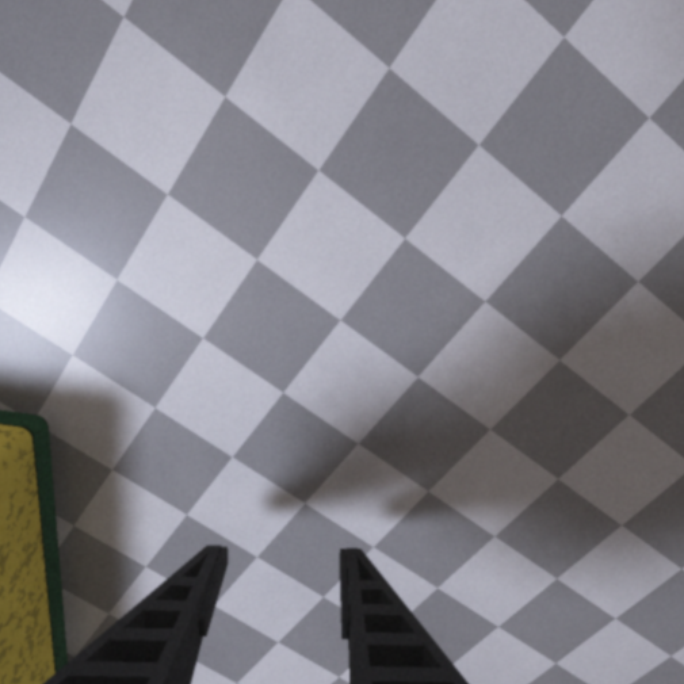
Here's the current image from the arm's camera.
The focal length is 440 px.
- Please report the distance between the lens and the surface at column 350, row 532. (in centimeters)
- approximately 13.8 centimeters
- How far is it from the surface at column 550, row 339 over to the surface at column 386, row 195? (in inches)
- approximately 2.2 inches
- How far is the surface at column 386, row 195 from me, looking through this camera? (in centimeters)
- approximately 10.6 centimeters
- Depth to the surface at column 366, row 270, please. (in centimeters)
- approximately 11.2 centimeters
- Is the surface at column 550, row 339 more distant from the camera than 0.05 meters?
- yes
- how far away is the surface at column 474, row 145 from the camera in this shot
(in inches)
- approximately 4.0 inches
